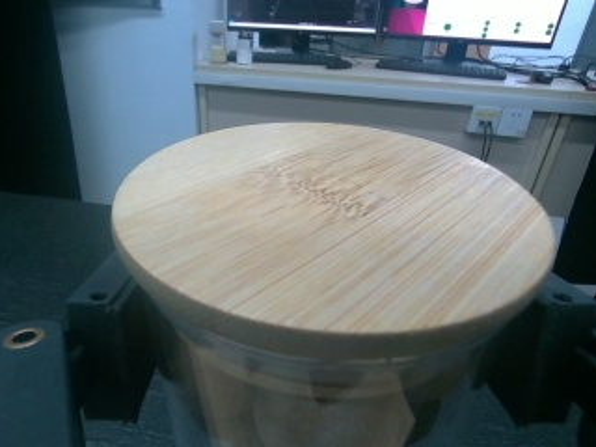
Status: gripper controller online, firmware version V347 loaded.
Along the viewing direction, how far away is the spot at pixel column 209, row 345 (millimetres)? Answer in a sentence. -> The range from the camera to the spot at pixel column 209, row 345 is 57 millimeters.
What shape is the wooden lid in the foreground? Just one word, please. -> Round
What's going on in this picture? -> A clear container topped with a pale wood-grain lid sits between dark gripper parts, with a desk holding monitors and keyboards in the background.
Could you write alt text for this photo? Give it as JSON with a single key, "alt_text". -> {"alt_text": "A clear container with a light wooden lid held close to the camera, with a desk and two monitors behind it."}
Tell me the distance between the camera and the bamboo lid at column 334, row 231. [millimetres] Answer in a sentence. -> The camera sees the bamboo lid at column 334, row 231 at a depth of 66 millimeters.
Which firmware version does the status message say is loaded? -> Version V347
